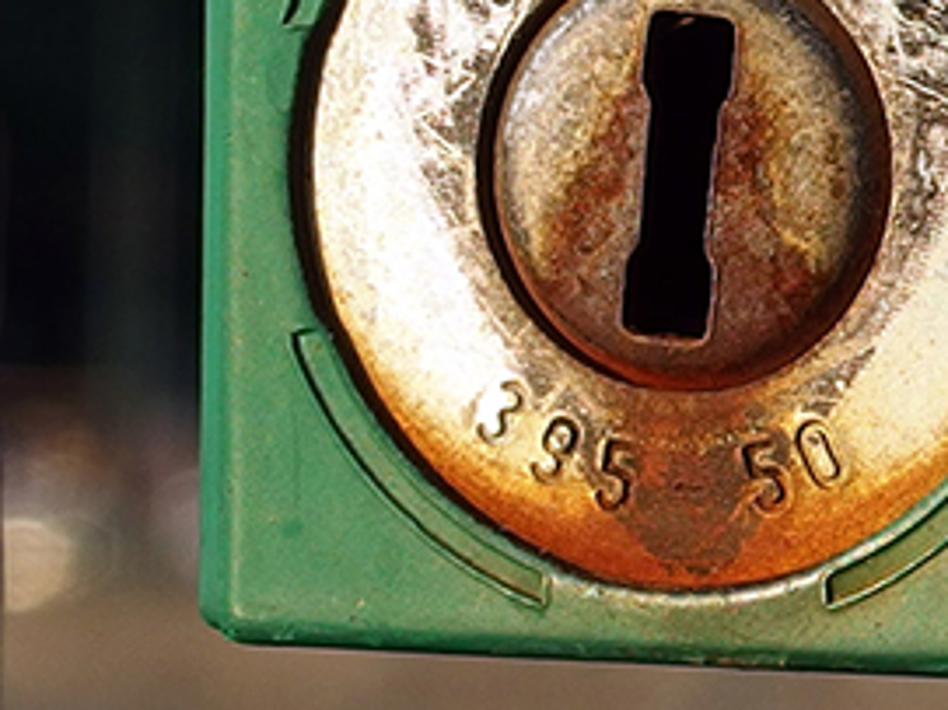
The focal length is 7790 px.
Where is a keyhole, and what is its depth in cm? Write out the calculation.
Location: (676, 173)
Edge pixels: (662, 341), (690, 12)
Apparent size = sqrt((690 - 662)^2 + (341 - 12)^2) = 330 px
Actual size: about 1.6 cm
Distance from the camera = focal length * actual size / apparent size = 7790 * 1.6 / 330 = 37.8 cm
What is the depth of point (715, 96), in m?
0.37
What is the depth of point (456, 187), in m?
0.37
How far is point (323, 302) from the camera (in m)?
0.38
